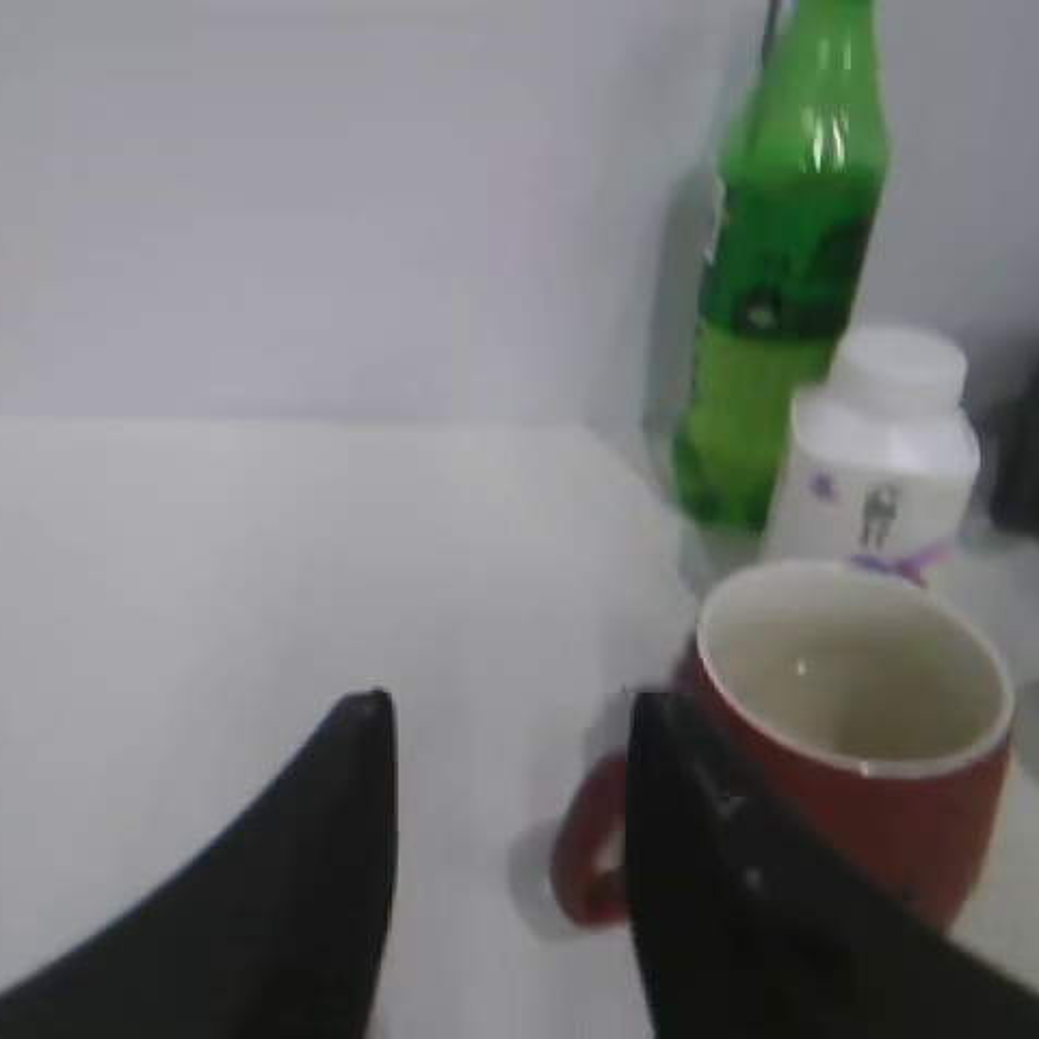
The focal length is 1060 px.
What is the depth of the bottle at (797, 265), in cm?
39.2
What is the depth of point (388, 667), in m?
0.386
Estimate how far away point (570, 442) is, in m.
0.528
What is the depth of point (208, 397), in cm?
52.7
